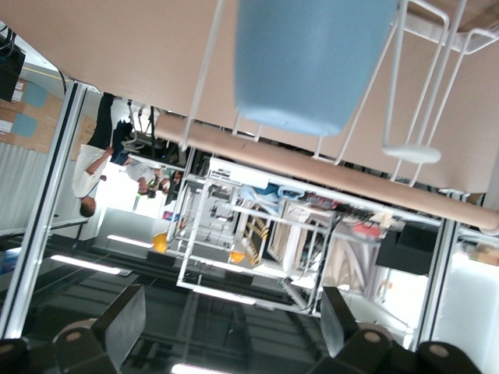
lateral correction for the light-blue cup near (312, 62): Right.
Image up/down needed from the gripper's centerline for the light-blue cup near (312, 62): Up.
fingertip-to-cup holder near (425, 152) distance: 12.4 cm.
